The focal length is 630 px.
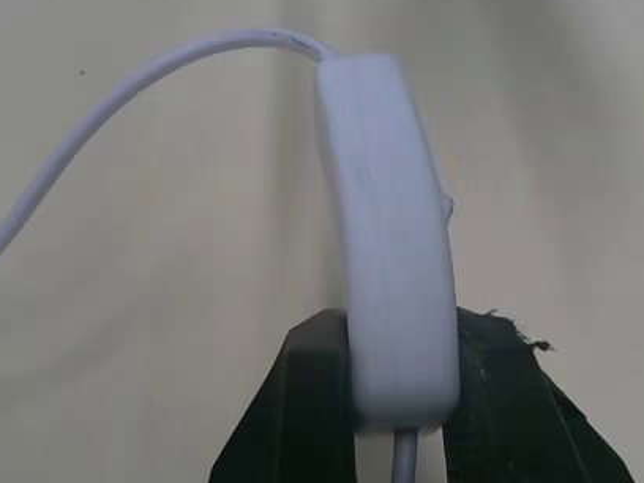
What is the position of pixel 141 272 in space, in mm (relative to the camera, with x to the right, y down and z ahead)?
(-53, 9, 185)

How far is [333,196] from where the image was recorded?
8.2cm

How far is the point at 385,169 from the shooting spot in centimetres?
8.0

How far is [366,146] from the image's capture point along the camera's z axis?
0.268 ft

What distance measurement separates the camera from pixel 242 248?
18.4 cm

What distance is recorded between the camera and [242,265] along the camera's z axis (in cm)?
18.0

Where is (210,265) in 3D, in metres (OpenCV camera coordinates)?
(-0.032, 0.007, 0.182)

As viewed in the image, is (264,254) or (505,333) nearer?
(505,333)

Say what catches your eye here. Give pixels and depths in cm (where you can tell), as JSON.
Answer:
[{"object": "small white switch", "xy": [385, 254], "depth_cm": 7.6}, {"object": "thin white cord", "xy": [65, 155]}]

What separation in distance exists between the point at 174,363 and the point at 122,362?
16mm

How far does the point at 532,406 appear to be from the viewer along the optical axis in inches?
2.63

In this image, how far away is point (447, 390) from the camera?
2.78 inches

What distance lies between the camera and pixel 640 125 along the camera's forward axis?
0.584ft

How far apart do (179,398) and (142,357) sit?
0.69 inches

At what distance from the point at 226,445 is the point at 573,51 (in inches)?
7.07

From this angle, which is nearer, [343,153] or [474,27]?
[343,153]
